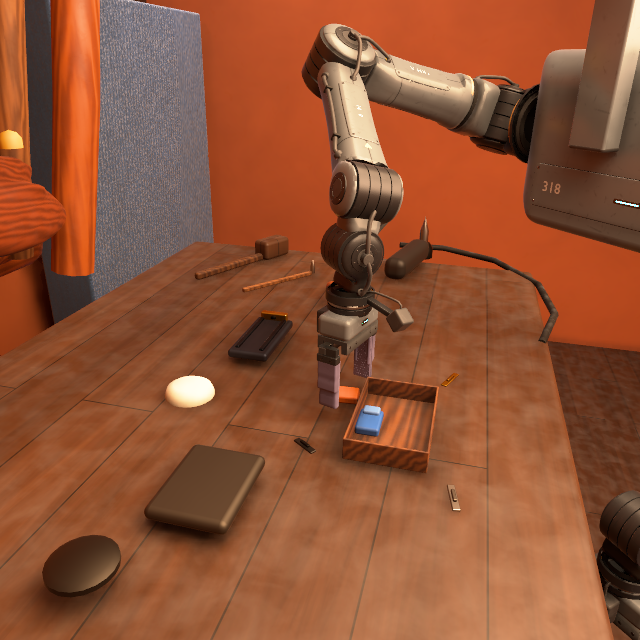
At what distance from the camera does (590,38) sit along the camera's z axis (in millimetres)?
791

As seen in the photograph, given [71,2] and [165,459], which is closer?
[165,459]

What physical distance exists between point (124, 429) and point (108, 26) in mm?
1752

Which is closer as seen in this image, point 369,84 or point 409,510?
point 409,510

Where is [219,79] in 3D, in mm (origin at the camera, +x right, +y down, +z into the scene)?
(-486, -1164, 2782)

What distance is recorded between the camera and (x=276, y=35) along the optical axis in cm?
263.7

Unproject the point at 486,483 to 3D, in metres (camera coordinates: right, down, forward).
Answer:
(0.207, 0.203, 0.715)

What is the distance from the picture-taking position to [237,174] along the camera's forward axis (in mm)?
2945

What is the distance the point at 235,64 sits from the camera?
2.735 meters

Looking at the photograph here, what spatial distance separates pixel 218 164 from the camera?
2.951m

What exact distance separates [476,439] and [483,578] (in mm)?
244

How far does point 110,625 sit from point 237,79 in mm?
2662

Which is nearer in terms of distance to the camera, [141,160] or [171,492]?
[171,492]

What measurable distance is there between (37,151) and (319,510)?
5.806 ft

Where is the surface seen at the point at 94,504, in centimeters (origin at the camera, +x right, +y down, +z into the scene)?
(-26.3, 21.5, 67.1)

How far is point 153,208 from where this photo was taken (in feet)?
8.010

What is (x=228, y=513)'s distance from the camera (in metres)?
0.621

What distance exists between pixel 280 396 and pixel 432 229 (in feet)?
6.800

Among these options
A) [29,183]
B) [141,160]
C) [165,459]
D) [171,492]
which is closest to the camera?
[171,492]

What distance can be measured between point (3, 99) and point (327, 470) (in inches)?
42.42

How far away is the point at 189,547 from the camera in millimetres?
613

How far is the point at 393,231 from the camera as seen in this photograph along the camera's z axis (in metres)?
2.850

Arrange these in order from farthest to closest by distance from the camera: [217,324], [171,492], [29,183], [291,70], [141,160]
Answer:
[291,70] → [141,160] → [29,183] → [217,324] → [171,492]
